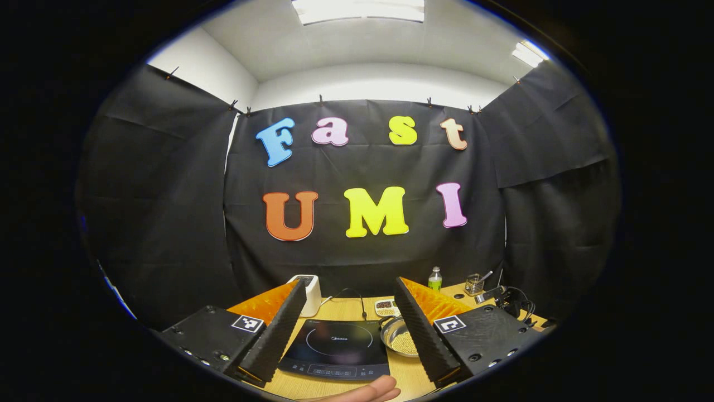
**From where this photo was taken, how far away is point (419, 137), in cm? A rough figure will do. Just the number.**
104

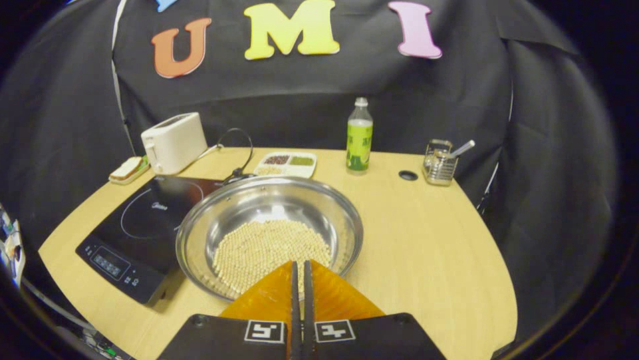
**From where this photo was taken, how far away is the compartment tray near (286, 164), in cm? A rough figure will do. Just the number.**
60

